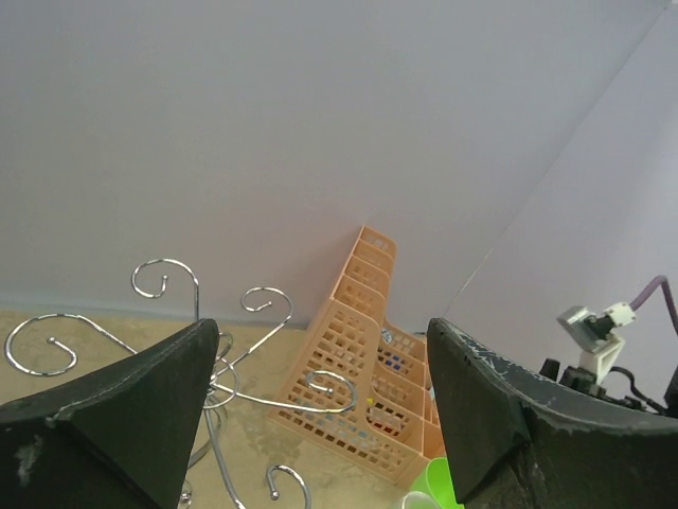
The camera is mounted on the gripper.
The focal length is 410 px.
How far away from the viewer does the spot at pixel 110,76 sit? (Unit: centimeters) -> 54.8 centimeters
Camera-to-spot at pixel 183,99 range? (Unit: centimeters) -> 59.8 centimeters
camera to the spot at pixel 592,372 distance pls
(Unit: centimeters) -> 37.0 centimeters
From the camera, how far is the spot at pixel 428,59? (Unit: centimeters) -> 70.1 centimeters
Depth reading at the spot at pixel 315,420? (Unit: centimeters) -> 68.0 centimeters
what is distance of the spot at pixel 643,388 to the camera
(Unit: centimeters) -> 74.5 centimeters
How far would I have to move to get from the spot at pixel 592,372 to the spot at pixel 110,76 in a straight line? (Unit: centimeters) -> 66.6 centimeters
